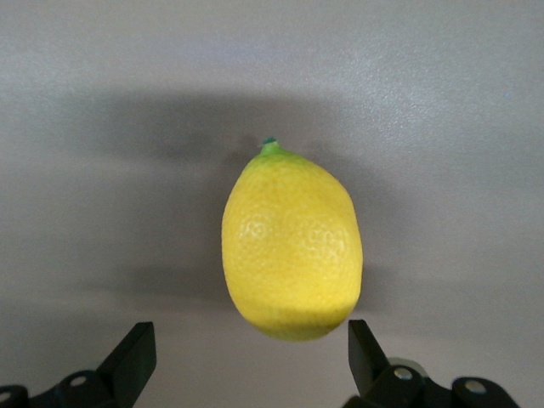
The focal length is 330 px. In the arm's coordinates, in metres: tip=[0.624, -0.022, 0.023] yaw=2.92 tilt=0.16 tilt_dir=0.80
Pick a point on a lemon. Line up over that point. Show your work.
Lemon: pixel (291, 246)
Where the gripper would land: (258, 300)
Error right in the image ≈ 0.021 m
Error up in the image ≈ 0.054 m
Image right, in the arm's axes = (cos(yaw), sin(yaw)) = (cos(2.92), sin(2.92)) = (-0.976, 0.220)
Image up, in the arm's axes = (-sin(yaw), cos(yaw)) = (-0.220, -0.976)
Move = error right × image right + error up × image up = 0.021 × (-0.976, 0.220) + 0.054 × (-0.220, -0.976) = (-0.032, -0.048) m
Goal = tip + move = (0.624, -0.022) + (-0.032, -0.048) = (0.592, -0.070) m
Distance to move = √((-0.032)² + (-0.048)²) = 0.058 m
Lined up before the move (within 0.02 m)? 0.058 ≥ 0.02, so no
